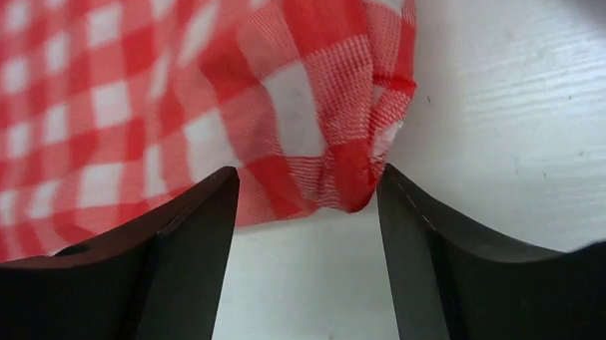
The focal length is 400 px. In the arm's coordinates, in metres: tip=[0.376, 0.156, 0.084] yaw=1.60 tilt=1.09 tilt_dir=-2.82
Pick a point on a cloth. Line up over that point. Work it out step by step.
Cloth: pixel (126, 77)
Going straight down, the gripper lands at: (316, 173)
Gap right in the picture ≈ -0.163 m
Gap up in the picture ≈ 0.066 m
Picture right, in the arm's axes = (cos(yaw), sin(yaw)) = (cos(1.60), sin(1.60)) = (-0.029, 1.000)
Picture up, in the arm's axes = (-sin(yaw), cos(yaw)) = (-1.000, -0.029)
Move = gap right * picture right + gap up * picture up = -0.163 * (-0.029, 1.000) + 0.066 * (-1.000, -0.029) = (-0.061, -0.165) m
Goal = tip + move = (0.376, 0.156) + (-0.061, -0.165) = (0.315, -0.009) m
Distance to move = sqrt((-0.061)^2 + (-0.165)^2) = 0.176 m
Already lined up (within 0.02 m)? 0.176 >= 0.02, so no
